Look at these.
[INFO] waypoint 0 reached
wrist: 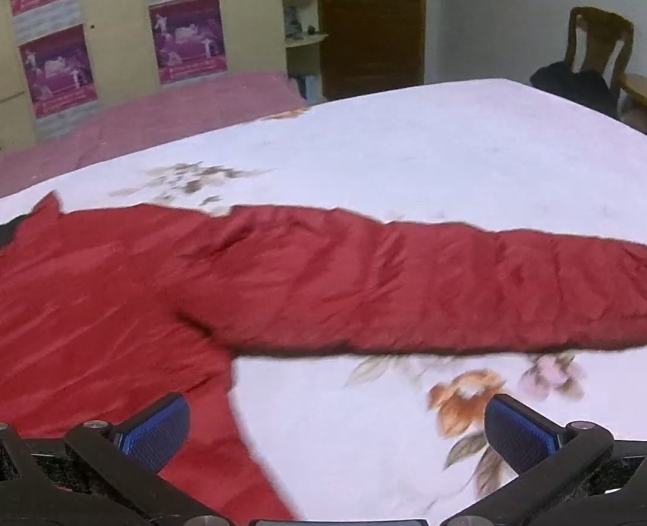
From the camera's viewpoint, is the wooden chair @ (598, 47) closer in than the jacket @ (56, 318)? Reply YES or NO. NO.
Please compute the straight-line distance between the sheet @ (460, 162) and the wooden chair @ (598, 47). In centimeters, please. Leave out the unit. 186.7
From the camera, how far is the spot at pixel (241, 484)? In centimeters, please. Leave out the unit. 21.2
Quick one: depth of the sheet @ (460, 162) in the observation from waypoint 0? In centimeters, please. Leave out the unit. 52.1
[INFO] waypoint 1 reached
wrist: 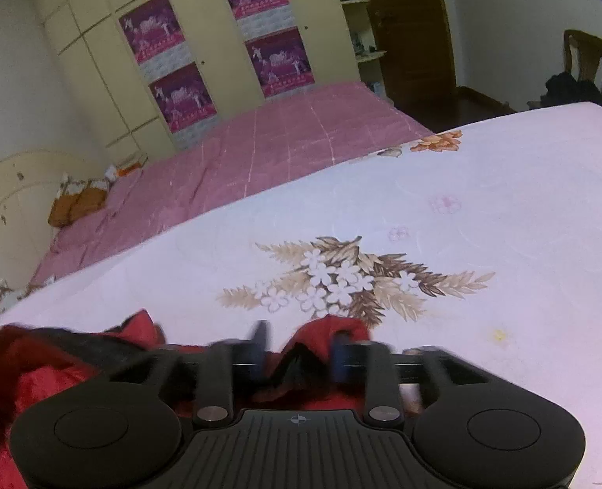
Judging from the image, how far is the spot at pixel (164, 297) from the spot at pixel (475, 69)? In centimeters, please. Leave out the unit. 303.6
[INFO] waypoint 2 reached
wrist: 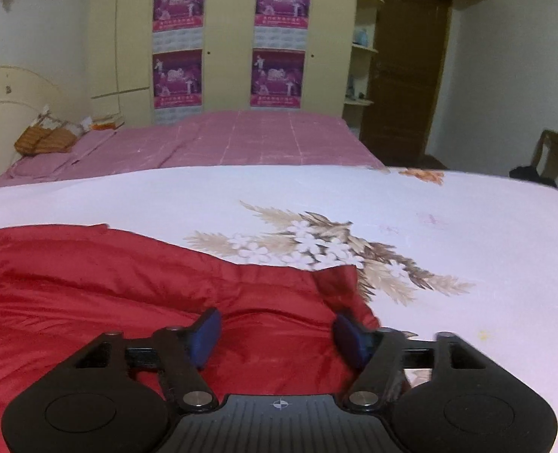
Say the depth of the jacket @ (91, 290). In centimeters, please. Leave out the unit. 12.3
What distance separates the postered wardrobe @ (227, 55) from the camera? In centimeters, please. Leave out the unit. 171.6
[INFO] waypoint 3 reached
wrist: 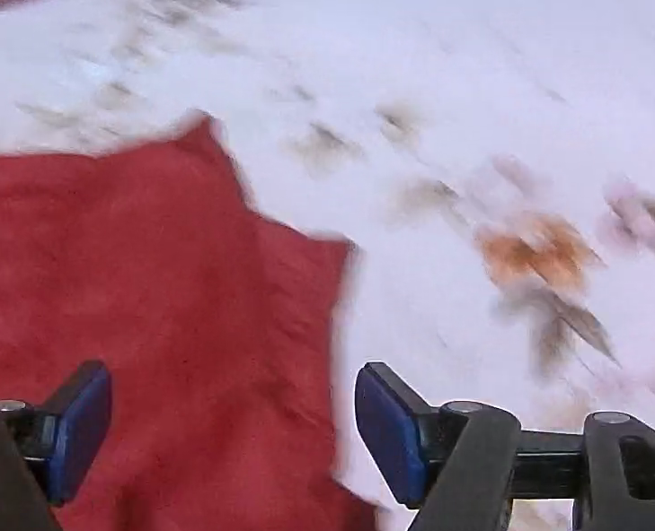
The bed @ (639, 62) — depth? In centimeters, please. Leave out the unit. 44.3
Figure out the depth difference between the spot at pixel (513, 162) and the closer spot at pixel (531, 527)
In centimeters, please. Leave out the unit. 15.9
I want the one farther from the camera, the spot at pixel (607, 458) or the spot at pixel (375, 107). spot at pixel (375, 107)
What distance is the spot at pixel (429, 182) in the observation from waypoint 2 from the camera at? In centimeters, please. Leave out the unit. 33.1
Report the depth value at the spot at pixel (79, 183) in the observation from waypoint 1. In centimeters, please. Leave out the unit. 135.7
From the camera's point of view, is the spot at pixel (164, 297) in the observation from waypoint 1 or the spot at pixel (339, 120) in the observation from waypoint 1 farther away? spot at pixel (339, 120) in the observation from waypoint 1
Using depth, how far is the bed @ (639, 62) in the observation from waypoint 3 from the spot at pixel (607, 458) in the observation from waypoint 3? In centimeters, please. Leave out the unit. 44.3
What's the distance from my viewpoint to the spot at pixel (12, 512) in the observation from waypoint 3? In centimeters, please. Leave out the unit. 6.6
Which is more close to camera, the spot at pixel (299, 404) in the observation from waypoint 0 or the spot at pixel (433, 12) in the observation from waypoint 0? spot at pixel (299, 404) in the observation from waypoint 0
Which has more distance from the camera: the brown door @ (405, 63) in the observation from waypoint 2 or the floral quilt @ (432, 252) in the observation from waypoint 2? brown door
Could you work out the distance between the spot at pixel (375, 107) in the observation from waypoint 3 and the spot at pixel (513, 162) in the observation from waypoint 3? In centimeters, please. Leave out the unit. 10.5
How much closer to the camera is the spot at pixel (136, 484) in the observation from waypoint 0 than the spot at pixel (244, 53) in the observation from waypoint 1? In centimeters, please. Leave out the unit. 158.4
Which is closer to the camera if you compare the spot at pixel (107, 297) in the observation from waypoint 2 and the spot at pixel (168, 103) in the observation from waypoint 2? spot at pixel (107, 297) in the observation from waypoint 2
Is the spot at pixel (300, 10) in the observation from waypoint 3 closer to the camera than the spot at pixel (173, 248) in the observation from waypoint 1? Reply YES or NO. NO.
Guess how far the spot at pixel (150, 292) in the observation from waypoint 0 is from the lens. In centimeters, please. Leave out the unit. 34.8
